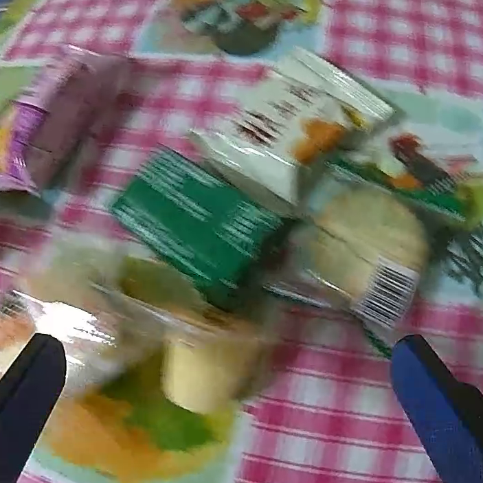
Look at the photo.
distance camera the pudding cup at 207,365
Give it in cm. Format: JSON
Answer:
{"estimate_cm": 14.7}
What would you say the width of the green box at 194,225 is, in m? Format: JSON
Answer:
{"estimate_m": 0.044}
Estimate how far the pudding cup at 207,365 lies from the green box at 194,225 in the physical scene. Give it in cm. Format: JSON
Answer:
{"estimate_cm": 6.0}
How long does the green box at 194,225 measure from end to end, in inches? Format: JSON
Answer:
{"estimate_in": 2.8}
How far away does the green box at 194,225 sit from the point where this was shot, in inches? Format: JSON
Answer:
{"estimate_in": 7.0}
